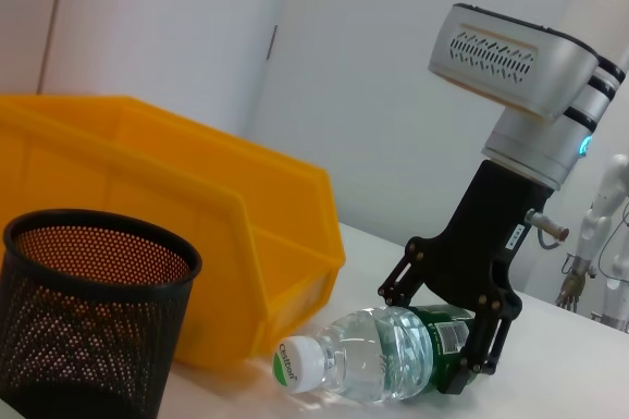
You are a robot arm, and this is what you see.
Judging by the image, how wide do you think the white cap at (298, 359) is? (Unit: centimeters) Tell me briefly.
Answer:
To fit around the white cap at (298, 359), the fingers should spread 3.0cm.
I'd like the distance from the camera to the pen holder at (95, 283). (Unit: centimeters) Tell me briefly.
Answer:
From the viewpoint of this photo, the pen holder at (95, 283) is 25.9cm away.
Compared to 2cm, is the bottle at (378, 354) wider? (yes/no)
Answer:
yes
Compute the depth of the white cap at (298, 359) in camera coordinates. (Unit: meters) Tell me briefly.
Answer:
The white cap at (298, 359) sits 0.382m from the camera.
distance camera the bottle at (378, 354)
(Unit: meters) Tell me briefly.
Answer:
From the viewpoint of this photo, the bottle at (378, 354) is 0.413m away.
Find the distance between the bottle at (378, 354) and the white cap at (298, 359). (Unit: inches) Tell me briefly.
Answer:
Going straight from the bottle at (378, 354) to the white cap at (298, 359) covers 2.2in.
